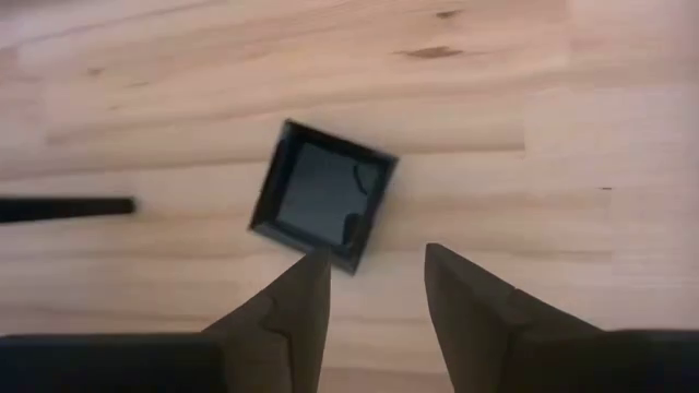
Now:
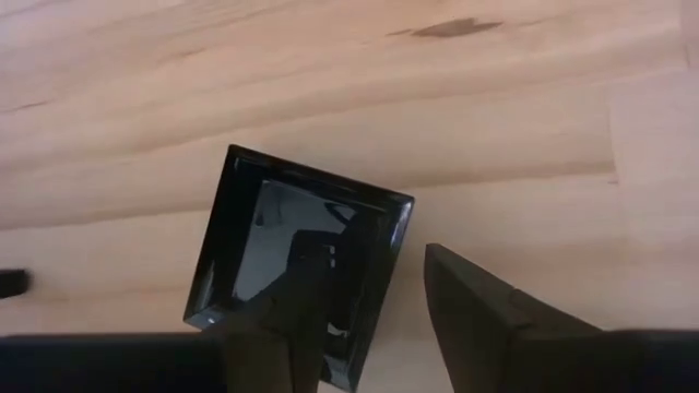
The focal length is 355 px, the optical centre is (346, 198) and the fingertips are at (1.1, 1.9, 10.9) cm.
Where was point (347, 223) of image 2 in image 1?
[357, 173]
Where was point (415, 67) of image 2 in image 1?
[408, 76]
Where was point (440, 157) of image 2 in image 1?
[418, 135]
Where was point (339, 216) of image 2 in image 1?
[352, 168]
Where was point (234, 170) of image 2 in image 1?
[290, 134]
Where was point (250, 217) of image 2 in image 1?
[292, 168]
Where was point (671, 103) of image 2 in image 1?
[559, 110]
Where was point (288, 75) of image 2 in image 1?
[326, 75]
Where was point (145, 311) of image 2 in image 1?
[220, 228]
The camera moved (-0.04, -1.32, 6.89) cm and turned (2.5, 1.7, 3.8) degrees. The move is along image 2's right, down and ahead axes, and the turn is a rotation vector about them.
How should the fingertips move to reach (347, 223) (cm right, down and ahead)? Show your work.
Same point in image 1: (357, 173)
Lens distortion: small
Without the rotation = (357, 173) rotated by (-2.5, -1.7, -3.8) degrees = (345, 188)
Parallax in y = 188 − 223 = -35 px
Pixels from centre = 188 − 198 = -10 px
Depth = (focal length × move down − pixels from centre × move ahead) ÷ parallax = (355 × (-1.32) − (-10) × 6.89) ÷ (-35) = (-468.6 − (-68.9)) ÷ (-35) = -399.7 ÷ (-35) = 11.4 cm
Right of the camera = (x − centre x) × depth ÷ focal length = (347 − 346) × 11.4 ÷ 355 = 0.0 cm
Down from the camera = (y − centre y) × depth ÷ focal length = (223 − 198) × 11.4 ÷ 355 = 0.8 cm
Offset = (right, down, depth) − fingertips = (0.0, 0.8, 11.4) − (1.1, 1.9, 10.9) = (-1.1, -1.1, 0.5) cm
Between the fingers? maybe
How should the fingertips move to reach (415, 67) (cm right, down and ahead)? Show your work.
Same point in image 1: (408, 76)
Lens distortion: small
Without the rotation = (408, 76) rotated by (-2.5, -1.7, -3.8) degrees = (389, 90)
Parallax in x = 389 − 415 = -26 px
Pixels from centre = 389 − 346 = 43 px
Depth = (focal length × move right − pixels from centre × move ahead) ÷ parallax = (355 × (-0.04) − 43 × 6.89) ÷ (-26) = (-14.2 − 296.27) ÷ (-26) = -310.47 ÷ (-26) = 11.9 cm
Right of the camera = (x − centre x) × depth ÷ focal length = (415 − 346) × 11.9 ÷ 355 = 2.3 cm
Down from the camera = (y − centre y) × depth ÷ focal length = (67 − 198) × 11.9 ÷ 355 = -4.4 cm
Offset = (right, down, depth) − fingertips = (2.3, -4.4, 11.9) − (1.1, 1.9, 10.9) = (1.2, -6.3, 1.0) cm
Between the fingers? no
